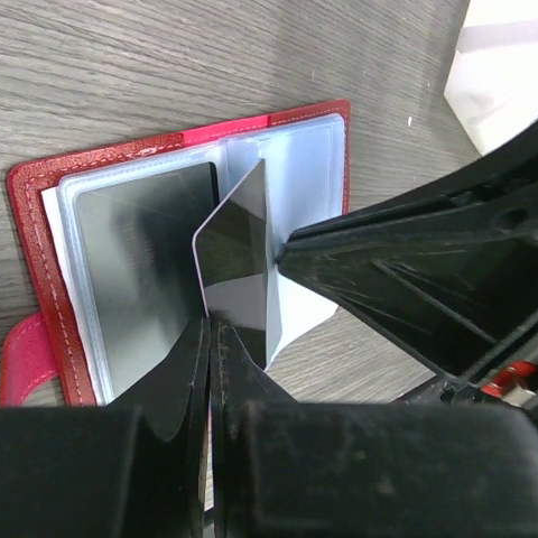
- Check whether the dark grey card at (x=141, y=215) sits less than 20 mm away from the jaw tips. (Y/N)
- N
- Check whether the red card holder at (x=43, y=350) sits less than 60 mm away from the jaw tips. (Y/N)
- Y
